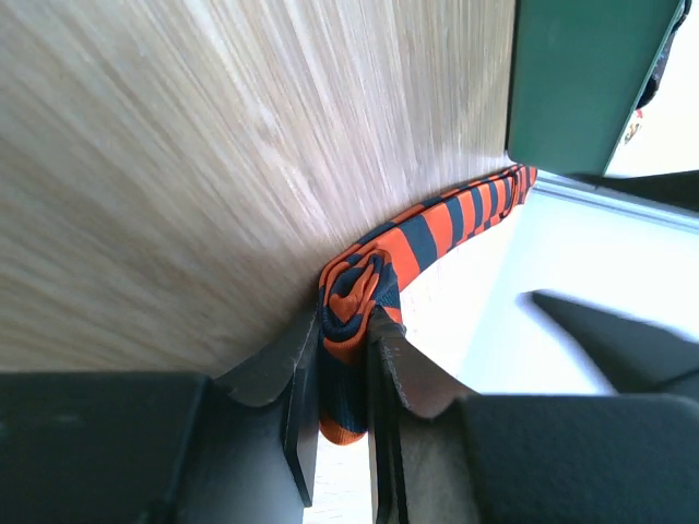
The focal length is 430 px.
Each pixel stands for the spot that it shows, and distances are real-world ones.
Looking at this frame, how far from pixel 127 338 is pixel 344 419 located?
0.066 metres

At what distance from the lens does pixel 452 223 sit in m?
0.249

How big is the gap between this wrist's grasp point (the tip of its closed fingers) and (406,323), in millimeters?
132

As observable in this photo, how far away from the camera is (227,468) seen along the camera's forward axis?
4.2cm

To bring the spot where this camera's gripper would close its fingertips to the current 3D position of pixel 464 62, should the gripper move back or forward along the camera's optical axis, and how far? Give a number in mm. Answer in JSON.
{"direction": "forward", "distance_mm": 61}

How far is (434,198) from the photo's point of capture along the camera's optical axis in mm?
230

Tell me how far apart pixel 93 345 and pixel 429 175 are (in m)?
0.177

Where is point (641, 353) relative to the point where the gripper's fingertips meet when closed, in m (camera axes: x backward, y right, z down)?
(-0.013, 0.114, 0.017)

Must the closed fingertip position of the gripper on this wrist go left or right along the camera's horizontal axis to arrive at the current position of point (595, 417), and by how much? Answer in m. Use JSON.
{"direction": "right", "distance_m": 0.022}

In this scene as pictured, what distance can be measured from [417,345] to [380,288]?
0.627 ft

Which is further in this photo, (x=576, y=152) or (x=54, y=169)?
(x=576, y=152)

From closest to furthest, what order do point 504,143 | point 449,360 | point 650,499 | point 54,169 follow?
point 650,499 < point 54,169 < point 504,143 < point 449,360

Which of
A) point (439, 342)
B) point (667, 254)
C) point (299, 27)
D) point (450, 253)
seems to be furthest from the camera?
point (667, 254)

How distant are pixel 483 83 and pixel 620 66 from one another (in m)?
0.084

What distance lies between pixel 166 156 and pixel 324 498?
0.730ft

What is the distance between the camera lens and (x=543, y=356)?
67.6 cm

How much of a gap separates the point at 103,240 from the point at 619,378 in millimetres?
170

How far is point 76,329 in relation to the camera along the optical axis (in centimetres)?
7.3

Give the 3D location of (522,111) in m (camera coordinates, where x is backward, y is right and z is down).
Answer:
(-0.332, 0.134, -0.117)

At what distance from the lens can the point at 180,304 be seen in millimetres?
93

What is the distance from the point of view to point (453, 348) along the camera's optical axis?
20.42 inches

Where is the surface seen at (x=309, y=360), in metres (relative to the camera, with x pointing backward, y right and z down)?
(-0.095, -0.009, 0.022)

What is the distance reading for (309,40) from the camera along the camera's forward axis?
10.3 cm

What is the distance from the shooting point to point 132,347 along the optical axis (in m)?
0.085

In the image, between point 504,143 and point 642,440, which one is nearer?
point 642,440

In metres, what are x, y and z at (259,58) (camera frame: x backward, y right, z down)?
(-0.090, -0.020, -0.043)
